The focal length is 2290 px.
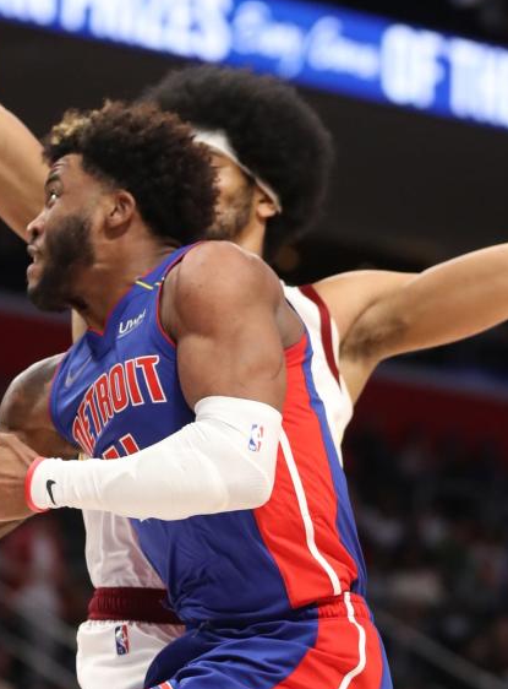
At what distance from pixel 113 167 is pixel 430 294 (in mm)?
772

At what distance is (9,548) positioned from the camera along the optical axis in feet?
54.4

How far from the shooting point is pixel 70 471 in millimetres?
3859

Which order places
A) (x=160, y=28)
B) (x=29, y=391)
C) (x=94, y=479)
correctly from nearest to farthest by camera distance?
(x=94, y=479)
(x=29, y=391)
(x=160, y=28)

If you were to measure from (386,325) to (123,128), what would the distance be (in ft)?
2.43

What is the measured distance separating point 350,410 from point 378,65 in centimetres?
1480

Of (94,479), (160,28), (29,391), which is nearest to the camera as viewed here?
(94,479)

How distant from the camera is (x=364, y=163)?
2137 centimetres

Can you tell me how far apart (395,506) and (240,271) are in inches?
616

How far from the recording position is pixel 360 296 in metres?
4.64

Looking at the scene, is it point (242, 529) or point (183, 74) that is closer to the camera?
point (242, 529)

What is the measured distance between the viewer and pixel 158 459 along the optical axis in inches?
148

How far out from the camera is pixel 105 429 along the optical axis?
4.13 metres

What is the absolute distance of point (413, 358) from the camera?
23397 millimetres

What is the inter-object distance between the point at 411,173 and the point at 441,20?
1.75 m

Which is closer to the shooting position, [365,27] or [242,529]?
[242,529]

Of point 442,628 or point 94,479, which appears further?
point 442,628

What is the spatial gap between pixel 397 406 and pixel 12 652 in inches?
310

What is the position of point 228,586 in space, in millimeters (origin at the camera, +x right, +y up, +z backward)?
(-45, -425, -4012)

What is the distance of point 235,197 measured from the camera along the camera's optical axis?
15.7ft

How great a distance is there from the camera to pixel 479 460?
2128 cm

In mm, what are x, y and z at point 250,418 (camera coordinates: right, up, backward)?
(-6, -123, -3800)

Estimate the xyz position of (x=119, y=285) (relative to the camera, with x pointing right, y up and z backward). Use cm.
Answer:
(-25, 11, -420)
